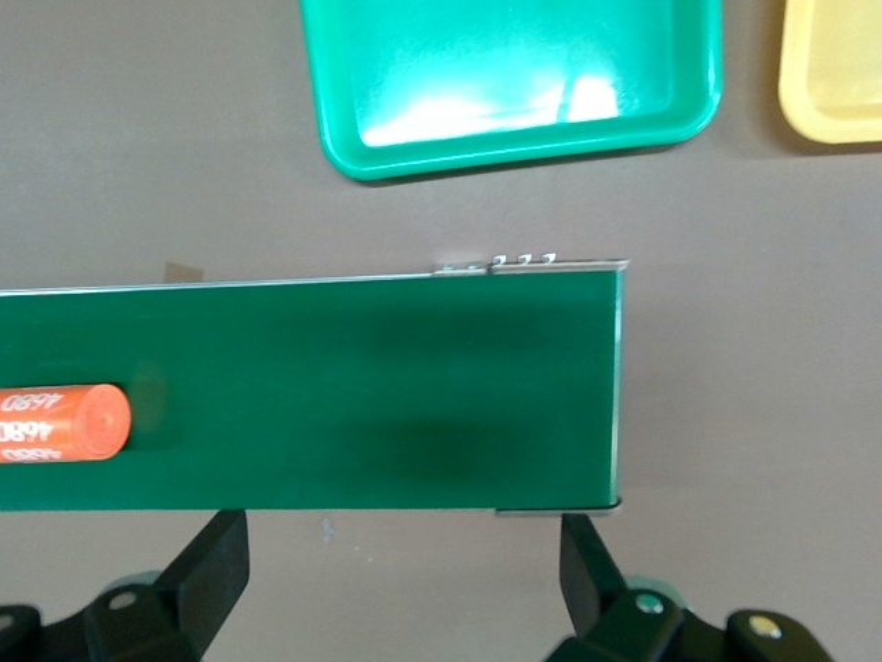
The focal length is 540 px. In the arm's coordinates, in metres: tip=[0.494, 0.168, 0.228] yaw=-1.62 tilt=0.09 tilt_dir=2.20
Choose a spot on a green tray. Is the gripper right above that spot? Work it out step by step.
Green tray: at (427, 86)
Spot straight below the gripper: (443, 384)
Offset right in the picture: about -0.013 m
Offset up in the picture: about 0.189 m
Picture right, in the arm's axes = (cos(yaw), sin(yaw)) = (cos(-1.62), sin(-1.62)) = (-0.049, -0.999)
Picture up, in the arm's axes = (-sin(yaw), cos(yaw)) = (0.999, -0.049)
Move = offset right * picture right + offset up * picture up = -0.013 * (-0.049, -0.999) + 0.189 * (0.999, -0.049) = (0.189, 0.004) m
New position = tip + move = (0.494, 0.168) + (0.189, 0.004) = (0.683, 0.172) m
Length of the move = sqrt(0.189^2 + 0.004^2) = 0.189 m
Lined up (within 0.02 m)? 0.189 >= 0.02, so no
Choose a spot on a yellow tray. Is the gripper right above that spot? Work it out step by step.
Yellow tray: at (831, 51)
Spot straight below the gripper: (443, 384)
Offset right in the picture: about 0.243 m
Offset up in the picture: about 0.202 m
Picture right, in the arm's axes = (cos(yaw), sin(yaw)) = (cos(-1.62), sin(-1.62)) = (-0.049, -0.999)
Picture up, in the arm's axes = (-sin(yaw), cos(yaw)) = (0.999, -0.049)
Move = offset right * picture right + offset up * picture up = 0.243 * (-0.049, -0.999) + 0.202 * (0.999, -0.049) = (0.190, -0.253) m
New position = tip + move = (0.494, 0.168) + (0.190, -0.253) = (0.684, -0.085) m
Length of the move = sqrt(0.190^2 + (-0.253)^2) = 0.316 m
Lined up (within 0.02 m)? 0.316 >= 0.02, so no
